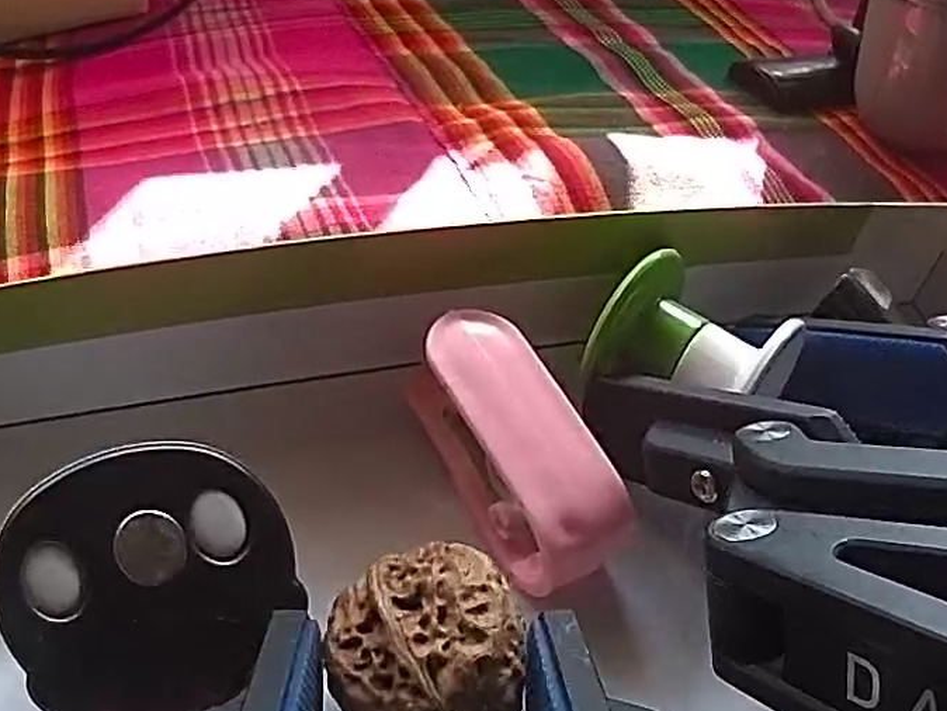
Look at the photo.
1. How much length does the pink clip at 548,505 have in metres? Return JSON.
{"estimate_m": 0.047}
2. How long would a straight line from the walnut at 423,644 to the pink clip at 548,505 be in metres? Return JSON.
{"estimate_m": 0.032}
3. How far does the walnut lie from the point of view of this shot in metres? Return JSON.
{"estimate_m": 0.110}
